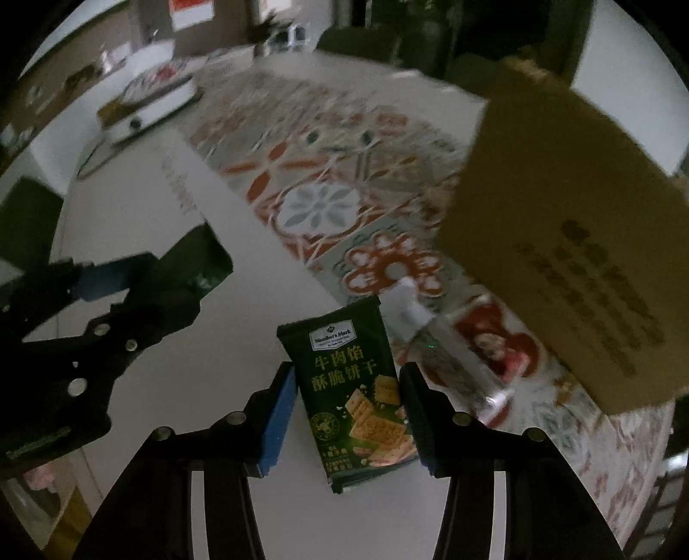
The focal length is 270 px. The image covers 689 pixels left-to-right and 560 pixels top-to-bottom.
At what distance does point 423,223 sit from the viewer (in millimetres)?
215

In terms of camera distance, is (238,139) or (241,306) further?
(238,139)

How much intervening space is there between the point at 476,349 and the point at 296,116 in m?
0.38

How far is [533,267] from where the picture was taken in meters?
0.14

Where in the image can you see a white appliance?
(150, 105)

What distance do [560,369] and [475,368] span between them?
9.2cm

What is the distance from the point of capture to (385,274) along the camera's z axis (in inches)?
7.44

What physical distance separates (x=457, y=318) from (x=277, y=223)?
15.8 cm

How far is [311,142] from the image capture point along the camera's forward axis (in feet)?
0.91

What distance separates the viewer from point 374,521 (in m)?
0.11

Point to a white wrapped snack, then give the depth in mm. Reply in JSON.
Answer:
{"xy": [406, 308], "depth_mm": 159}

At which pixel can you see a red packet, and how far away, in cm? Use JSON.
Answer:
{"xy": [491, 340], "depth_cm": 14.8}

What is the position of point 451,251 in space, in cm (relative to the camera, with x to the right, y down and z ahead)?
(7.8, -3.4, 19.0)

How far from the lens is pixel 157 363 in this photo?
0.15 m

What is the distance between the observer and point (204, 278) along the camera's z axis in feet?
0.34

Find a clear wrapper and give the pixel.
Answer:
(464, 366)

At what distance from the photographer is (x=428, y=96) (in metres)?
0.39

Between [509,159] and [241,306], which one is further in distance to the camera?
[241,306]

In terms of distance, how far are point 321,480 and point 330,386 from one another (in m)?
0.07

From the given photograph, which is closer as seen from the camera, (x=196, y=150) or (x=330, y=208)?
(x=330, y=208)

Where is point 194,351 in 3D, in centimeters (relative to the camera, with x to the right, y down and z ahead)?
(-10.6, 3.7, 15.7)
